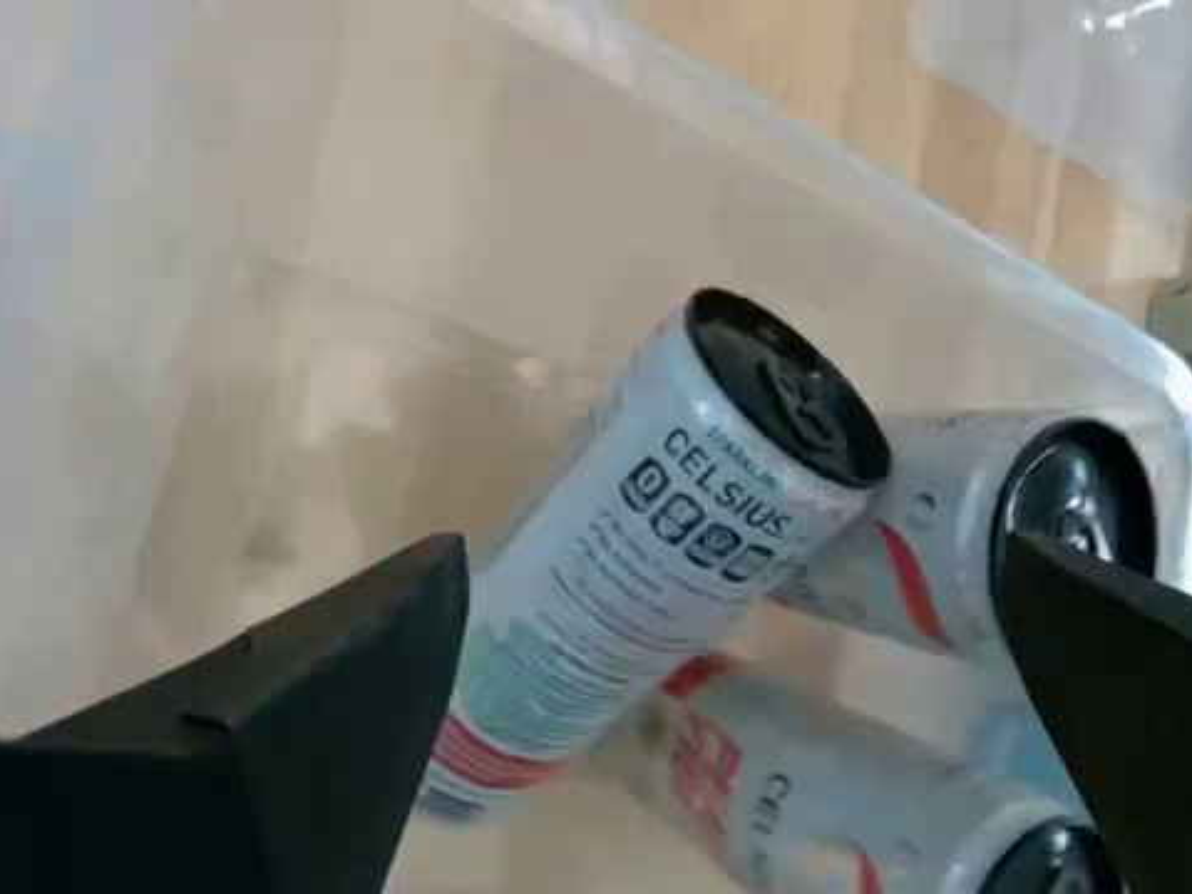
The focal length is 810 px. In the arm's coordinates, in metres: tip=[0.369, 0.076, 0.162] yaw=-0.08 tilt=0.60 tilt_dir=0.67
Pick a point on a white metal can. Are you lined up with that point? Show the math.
White metal can: pixel (619, 584)
Going straight down, the gripper lands at: (563, 538)
Offset right in the picture ~ 0.011 m
Offset up in the picture ~ -0.009 m
Picture right, in the arm's axes = (cos(yaw), sin(yaw)) = (cos(-0.08), sin(-0.08)) = (0.997, -0.080)
Picture up, in the arm's axes = (-sin(yaw), cos(yaw)) = (0.080, 0.997)
Move = offset right * picture right + offset up * picture up = 0.011 * (0.997, -0.080) + (-0.009) * (0.080, 0.997) = (0.010, -0.010) m
Goal = tip + move = (0.369, 0.076) + (0.010, -0.010) = (0.379, 0.066) m
Length of the move = sqrt(0.010**2 + (-0.010)**2) = 0.014 m
Lined up (within 0.02 m)? 0.014 < 0.02, so yes
